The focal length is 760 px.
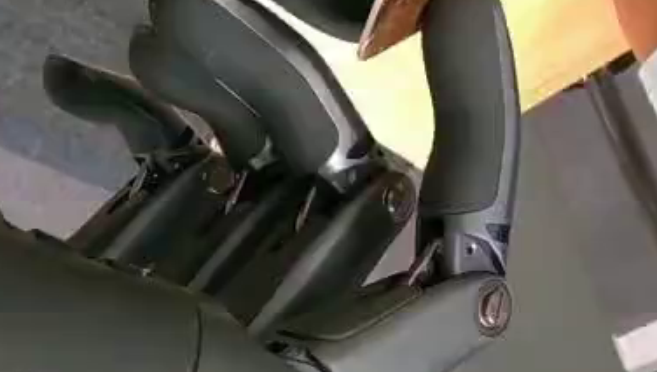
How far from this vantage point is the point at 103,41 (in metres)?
1.457

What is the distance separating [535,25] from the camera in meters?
0.461

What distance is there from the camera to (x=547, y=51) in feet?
1.579

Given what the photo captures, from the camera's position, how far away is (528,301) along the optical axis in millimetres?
981

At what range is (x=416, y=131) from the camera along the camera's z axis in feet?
1.757
